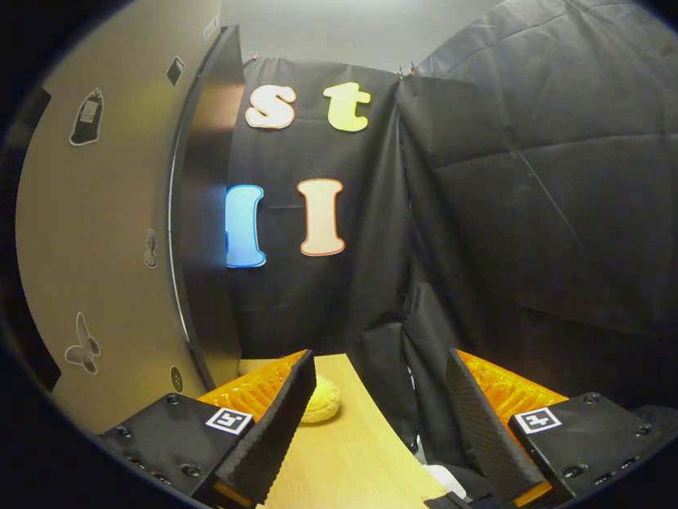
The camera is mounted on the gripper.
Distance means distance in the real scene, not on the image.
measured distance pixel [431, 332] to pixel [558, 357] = 53.9 cm
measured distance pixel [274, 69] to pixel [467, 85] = 80.7 cm
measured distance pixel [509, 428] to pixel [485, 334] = 70.6 cm
